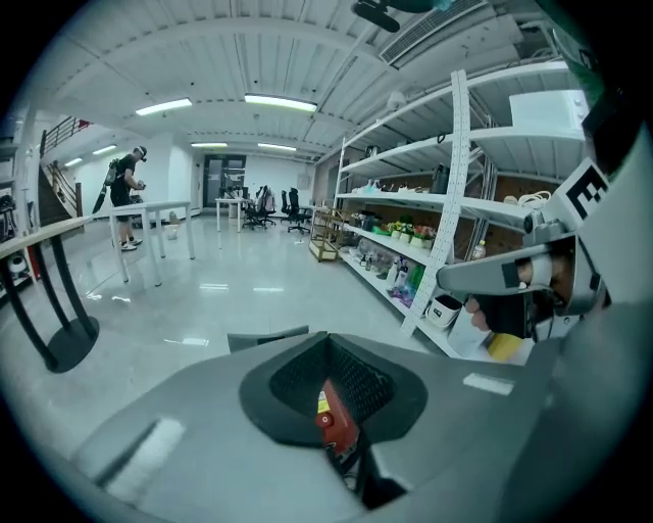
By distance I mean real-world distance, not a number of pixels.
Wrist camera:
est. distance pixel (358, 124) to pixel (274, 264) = 356 centimetres
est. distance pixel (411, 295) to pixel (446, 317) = 38 centimetres
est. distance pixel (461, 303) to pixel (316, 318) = 105 centimetres
